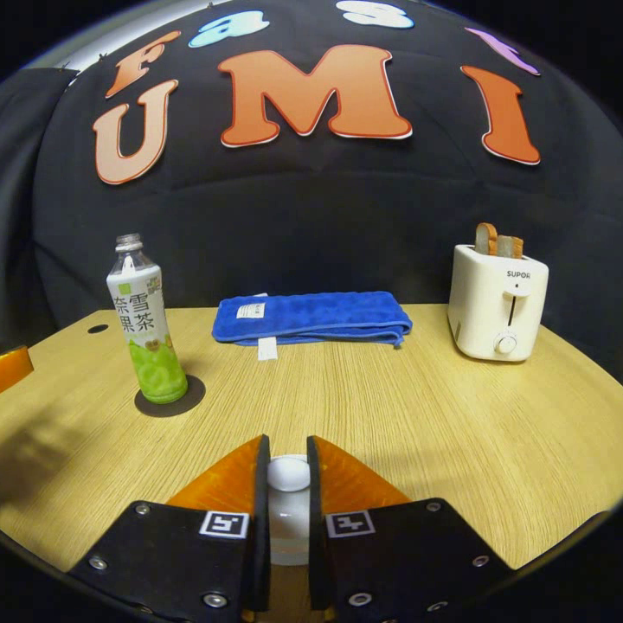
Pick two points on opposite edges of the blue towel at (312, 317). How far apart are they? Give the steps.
Physical size ≈ 39.7 cm
Edge pixels: (216, 317), (409, 319)
Apparent size = √((409 - 216)² + (319 - 317)²) = 193 px
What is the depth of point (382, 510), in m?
0.07
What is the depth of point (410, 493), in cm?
16.5
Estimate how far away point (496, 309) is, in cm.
31.0
